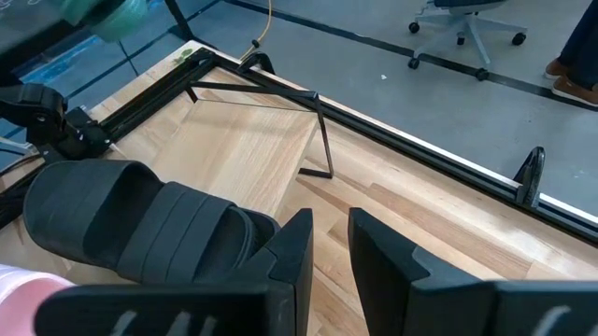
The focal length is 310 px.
(1) Is the gripper more to the left than the pink slide @ (x=28, y=286) is?
Solution: no
